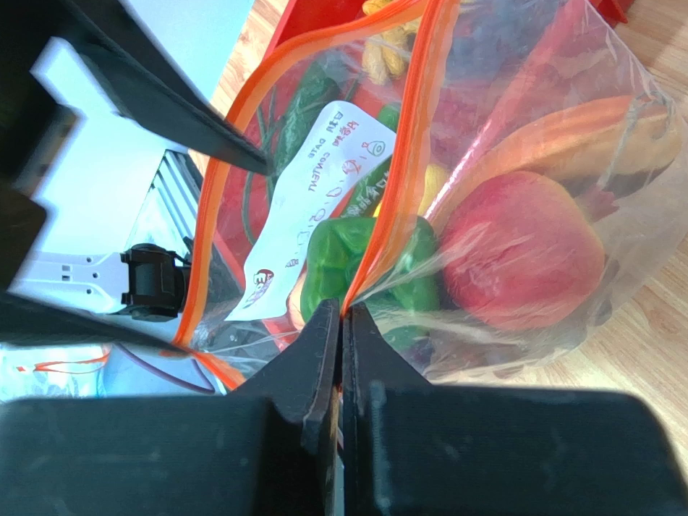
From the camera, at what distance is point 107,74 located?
17.2 cm

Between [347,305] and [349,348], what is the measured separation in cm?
3.0

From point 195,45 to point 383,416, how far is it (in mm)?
769

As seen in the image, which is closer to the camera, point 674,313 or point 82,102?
point 674,313

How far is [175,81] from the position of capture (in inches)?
6.83

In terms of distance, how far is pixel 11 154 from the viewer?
0.159m

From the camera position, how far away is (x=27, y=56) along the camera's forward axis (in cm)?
15.1

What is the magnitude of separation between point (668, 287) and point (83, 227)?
87.6cm

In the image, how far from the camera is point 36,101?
0.534 feet

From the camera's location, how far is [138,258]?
1.779 feet

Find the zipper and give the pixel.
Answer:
[423, 127]

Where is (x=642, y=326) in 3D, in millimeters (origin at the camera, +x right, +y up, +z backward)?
(195, -44, -304)

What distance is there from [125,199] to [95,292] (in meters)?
0.403

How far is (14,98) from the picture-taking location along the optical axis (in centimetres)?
15.2

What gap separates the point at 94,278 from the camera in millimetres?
497

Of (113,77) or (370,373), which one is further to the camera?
(113,77)

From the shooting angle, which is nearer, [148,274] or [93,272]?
[93,272]

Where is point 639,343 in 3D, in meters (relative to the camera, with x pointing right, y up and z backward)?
(0.193, -0.056, -0.304)
